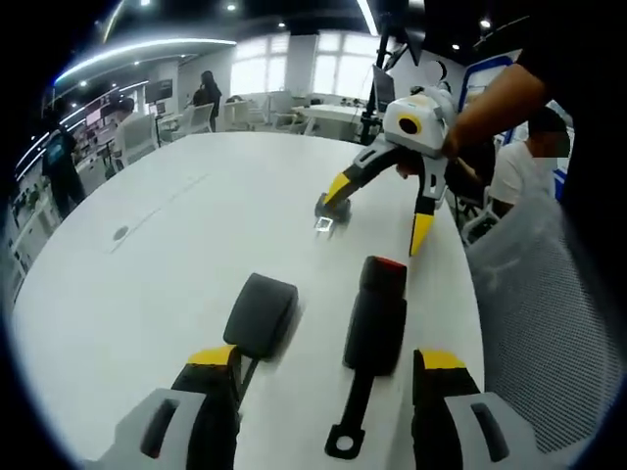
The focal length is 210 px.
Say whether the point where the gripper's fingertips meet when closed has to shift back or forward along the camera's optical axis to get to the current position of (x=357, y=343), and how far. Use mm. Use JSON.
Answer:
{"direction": "forward", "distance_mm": 48}

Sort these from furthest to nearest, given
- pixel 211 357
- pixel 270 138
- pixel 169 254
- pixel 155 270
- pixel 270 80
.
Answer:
1. pixel 270 80
2. pixel 270 138
3. pixel 169 254
4. pixel 155 270
5. pixel 211 357

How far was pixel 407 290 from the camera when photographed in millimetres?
240

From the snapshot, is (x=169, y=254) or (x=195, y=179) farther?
(x=195, y=179)

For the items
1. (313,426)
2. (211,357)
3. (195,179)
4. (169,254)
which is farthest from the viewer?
(195,179)

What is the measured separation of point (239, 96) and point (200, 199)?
204.17 inches

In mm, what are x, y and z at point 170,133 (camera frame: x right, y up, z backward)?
(-2278, 1776, -2107)

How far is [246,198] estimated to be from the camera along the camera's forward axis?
0.357 meters

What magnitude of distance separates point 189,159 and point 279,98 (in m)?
2.792

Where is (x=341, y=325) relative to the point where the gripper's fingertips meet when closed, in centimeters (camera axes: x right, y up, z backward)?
(1.5, -1.7, -8.6)

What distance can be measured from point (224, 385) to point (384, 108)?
39.18 inches

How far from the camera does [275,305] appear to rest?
7.01 inches

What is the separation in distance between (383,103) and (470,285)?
830mm

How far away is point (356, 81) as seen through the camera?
3.282 m

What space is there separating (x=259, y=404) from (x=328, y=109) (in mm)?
2491

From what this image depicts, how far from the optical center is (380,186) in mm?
439

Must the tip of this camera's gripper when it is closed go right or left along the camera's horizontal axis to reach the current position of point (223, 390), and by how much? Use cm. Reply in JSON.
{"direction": "left", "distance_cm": 4.3}

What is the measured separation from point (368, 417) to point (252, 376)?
110 mm

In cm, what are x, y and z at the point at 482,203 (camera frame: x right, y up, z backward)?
(137.9, 42.1, -136.8)

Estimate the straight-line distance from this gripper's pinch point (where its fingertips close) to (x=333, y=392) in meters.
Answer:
0.074

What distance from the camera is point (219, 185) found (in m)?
0.390

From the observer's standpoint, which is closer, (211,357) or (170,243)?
(211,357)

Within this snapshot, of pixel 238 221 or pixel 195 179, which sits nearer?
pixel 238 221

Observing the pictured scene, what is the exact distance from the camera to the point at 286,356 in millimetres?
172

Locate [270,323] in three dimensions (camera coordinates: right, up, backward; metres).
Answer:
(-0.044, -0.062, -0.167)

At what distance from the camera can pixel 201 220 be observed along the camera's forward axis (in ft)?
0.990

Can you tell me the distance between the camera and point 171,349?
0.155m
